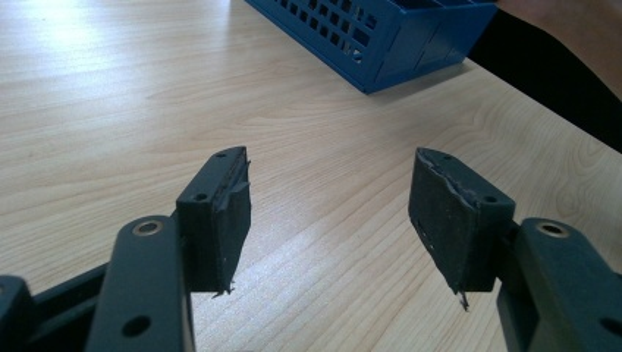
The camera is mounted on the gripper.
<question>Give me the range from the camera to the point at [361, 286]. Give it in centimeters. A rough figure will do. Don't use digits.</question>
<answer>Nineteen centimetres</answer>
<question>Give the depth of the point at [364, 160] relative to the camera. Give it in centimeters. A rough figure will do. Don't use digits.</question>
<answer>Twenty-seven centimetres</answer>
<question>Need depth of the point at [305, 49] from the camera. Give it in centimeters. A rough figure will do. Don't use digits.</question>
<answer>Thirty-seven centimetres</answer>
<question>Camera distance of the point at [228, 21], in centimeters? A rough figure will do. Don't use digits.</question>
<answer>Thirty-seven centimetres</answer>
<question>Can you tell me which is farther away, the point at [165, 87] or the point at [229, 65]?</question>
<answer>The point at [229, 65]</answer>
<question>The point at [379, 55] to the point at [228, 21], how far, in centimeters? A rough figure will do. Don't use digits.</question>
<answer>Eighteen centimetres</answer>
